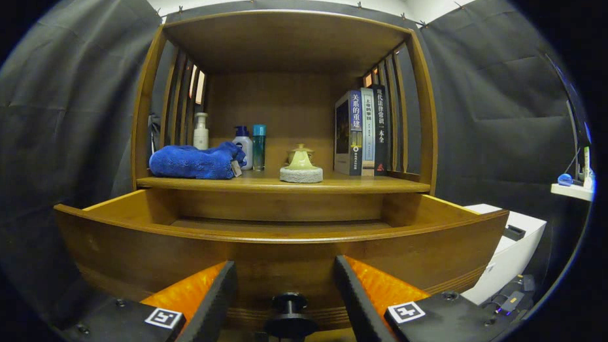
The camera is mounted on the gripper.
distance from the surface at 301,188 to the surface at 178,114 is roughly 0.39 meters
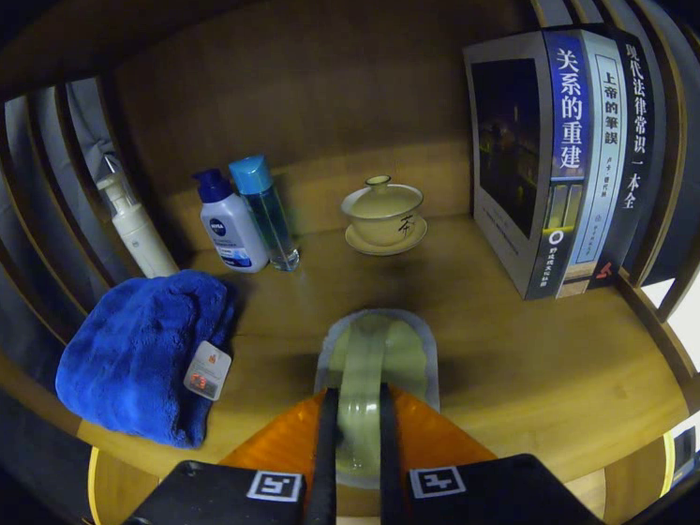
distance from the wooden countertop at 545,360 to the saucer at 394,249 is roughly 0.20 meters
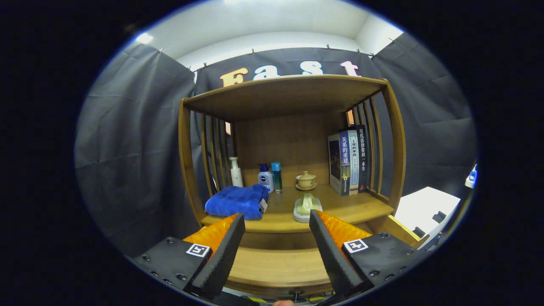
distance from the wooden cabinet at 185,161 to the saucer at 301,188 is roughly 0.44 meters
